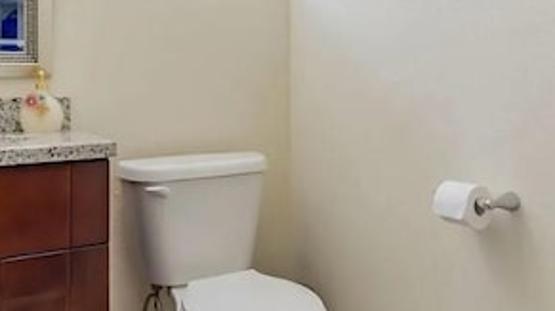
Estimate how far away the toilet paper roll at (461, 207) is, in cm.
135.7
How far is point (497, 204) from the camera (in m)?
1.378
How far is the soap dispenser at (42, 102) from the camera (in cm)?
168.8
